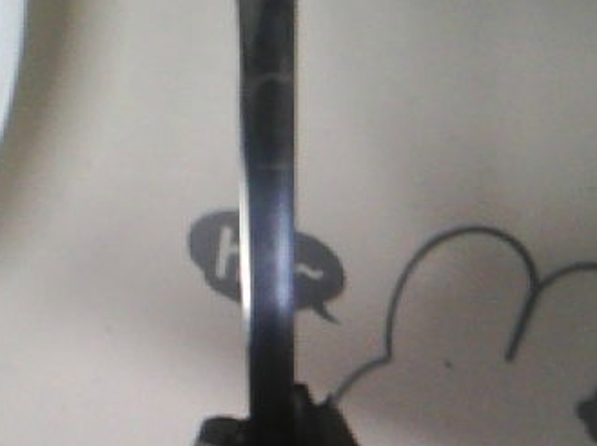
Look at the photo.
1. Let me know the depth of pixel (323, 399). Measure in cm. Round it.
18 cm
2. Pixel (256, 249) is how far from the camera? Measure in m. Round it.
0.09 m
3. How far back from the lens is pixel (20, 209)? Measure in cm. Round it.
18 cm
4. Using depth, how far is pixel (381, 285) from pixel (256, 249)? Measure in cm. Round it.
8 cm
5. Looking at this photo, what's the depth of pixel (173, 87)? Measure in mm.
173 mm
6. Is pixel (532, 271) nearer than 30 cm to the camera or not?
yes
